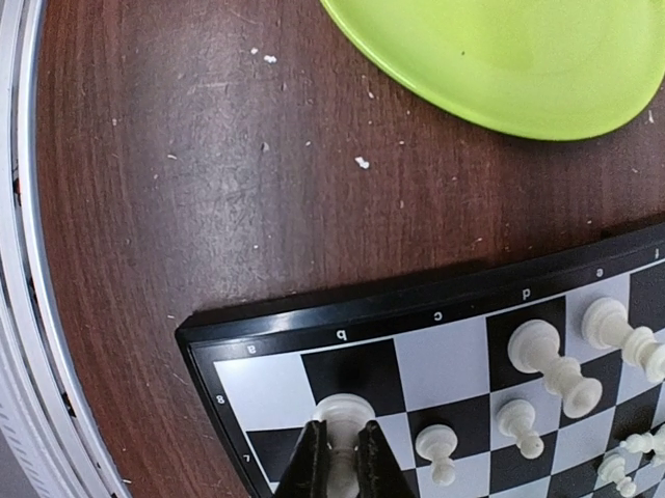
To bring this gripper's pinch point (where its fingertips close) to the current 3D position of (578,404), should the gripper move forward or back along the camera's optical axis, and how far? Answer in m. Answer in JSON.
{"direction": "back", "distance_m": 0.021}

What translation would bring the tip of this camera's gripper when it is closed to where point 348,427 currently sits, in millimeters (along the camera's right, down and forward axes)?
(1, -2, 0)

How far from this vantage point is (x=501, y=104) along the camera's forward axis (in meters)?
0.10

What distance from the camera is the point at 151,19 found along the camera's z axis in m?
0.11

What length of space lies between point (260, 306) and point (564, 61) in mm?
146

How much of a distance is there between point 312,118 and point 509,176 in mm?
73

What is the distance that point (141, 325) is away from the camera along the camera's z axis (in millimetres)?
135

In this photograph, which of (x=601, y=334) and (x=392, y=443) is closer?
(x=601, y=334)

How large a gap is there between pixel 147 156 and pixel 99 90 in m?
0.04

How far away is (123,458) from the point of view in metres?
0.15

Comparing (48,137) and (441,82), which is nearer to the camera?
(441,82)

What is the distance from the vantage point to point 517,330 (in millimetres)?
106

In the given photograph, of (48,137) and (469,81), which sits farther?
(48,137)

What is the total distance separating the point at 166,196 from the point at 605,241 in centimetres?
16.4

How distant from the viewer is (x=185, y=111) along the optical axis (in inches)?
4.61

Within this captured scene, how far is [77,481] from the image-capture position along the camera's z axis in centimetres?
16.7

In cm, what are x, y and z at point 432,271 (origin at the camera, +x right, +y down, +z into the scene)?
(3.4, 0.9, 12.3)

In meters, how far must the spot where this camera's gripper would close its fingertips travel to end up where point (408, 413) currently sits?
0.04

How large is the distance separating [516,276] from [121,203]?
0.15m

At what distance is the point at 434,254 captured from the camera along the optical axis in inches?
4.79

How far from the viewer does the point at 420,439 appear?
0.379ft

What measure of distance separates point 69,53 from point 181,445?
0.20 metres

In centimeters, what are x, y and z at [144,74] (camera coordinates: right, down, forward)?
(-7.7, -6.9, 11.5)

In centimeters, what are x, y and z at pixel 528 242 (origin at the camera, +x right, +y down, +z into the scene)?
(7.1, -0.2, 11.9)

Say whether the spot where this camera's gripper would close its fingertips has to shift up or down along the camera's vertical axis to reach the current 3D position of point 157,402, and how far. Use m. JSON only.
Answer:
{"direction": "down", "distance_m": 0.020}
